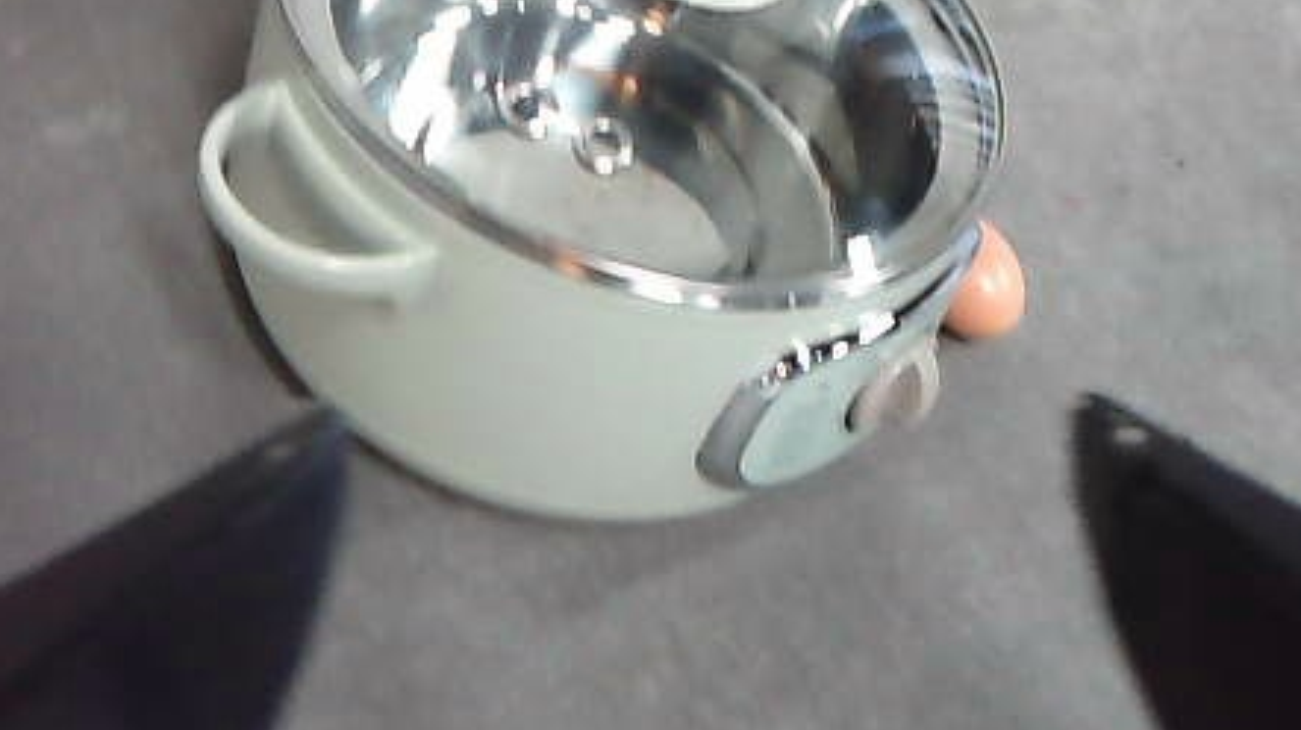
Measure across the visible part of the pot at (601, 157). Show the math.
Physical size ≈ 22.2 cm
Edge pixels: (253, 39), (965, 268)
Size in pixels = √((965 − 253)² + (268 − 39)²) = 748 px
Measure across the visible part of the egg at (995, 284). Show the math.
Physical size ≈ 4.1 cm
Edge pixels: (976, 337), (1010, 246)
Size in pixels = √((1010 − 976)² + (337 − 246)²) = 97 px
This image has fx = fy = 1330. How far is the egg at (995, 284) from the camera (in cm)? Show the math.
Depth = focal length × physical size ÷ size in pixels = 1330 × 4.1 ÷ 97 = 56.2 cm
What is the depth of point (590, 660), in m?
0.415
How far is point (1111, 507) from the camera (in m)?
0.121
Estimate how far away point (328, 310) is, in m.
0.385
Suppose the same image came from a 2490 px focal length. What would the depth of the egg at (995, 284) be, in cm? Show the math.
Depth = focal length × physical size ÷ size in pixels = 2490 × 4.1 ÷ 97 = 105.2 cm
